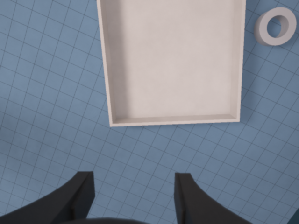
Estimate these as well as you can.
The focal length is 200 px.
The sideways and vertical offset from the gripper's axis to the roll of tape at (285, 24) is 21 cm to the right and 11 cm up.
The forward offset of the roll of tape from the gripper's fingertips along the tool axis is 24 cm.
